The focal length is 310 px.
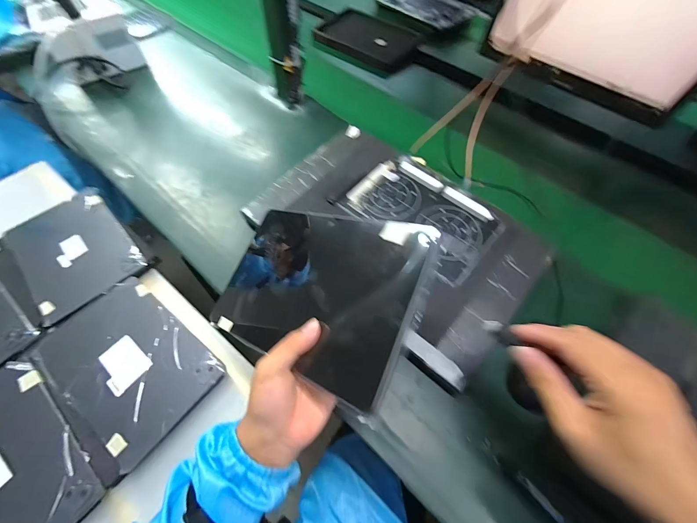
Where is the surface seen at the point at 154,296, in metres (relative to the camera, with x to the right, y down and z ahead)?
(-0.336, 0.060, 0.527)

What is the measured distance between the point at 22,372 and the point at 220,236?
0.348 meters

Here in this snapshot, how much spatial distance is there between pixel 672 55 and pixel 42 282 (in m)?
1.101

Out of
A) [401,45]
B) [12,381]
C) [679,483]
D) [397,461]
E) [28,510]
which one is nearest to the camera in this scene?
[679,483]

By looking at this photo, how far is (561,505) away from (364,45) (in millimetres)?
893

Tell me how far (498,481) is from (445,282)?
22.2cm

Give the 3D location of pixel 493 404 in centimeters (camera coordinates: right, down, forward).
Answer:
(16.8, 16.6, 35.4)

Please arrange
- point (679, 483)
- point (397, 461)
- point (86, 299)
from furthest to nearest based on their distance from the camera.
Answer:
point (86, 299)
point (397, 461)
point (679, 483)

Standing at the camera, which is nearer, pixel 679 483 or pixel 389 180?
pixel 679 483

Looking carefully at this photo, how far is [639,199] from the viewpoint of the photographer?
0.700 meters

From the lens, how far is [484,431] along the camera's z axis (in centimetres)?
34.3

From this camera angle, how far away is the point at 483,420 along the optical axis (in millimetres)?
347

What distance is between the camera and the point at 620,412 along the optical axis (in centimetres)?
19.5

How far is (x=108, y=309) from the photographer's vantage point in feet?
1.651

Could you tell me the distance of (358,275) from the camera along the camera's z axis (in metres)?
0.296

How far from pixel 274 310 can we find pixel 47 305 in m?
0.454

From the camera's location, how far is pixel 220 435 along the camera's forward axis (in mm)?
308

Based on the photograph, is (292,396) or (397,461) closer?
(292,396)

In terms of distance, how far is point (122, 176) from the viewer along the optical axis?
54.2cm

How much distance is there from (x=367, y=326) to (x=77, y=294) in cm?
54.3

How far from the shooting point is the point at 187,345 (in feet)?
1.566

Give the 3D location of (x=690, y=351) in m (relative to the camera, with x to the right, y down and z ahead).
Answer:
(0.391, 0.103, 0.349)

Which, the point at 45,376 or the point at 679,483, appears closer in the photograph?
the point at 679,483
